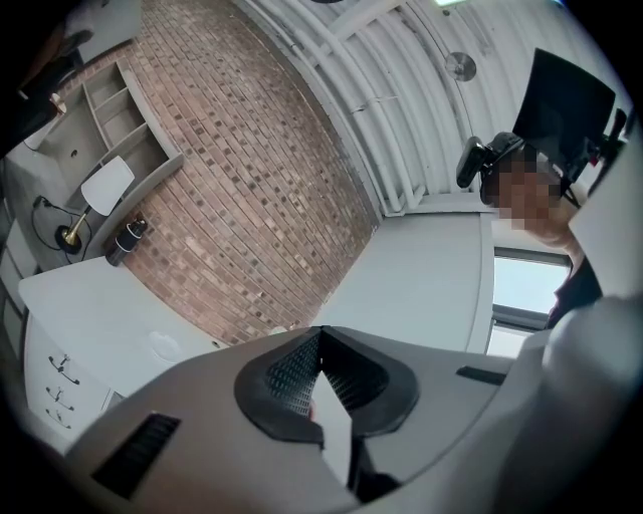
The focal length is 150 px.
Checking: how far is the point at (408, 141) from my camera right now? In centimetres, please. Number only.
104.5

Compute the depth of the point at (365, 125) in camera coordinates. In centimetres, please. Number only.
88.6

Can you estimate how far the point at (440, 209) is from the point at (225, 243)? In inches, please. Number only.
68.7

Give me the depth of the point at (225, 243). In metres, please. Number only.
0.740

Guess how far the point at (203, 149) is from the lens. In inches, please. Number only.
22.7

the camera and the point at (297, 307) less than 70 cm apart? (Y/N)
N

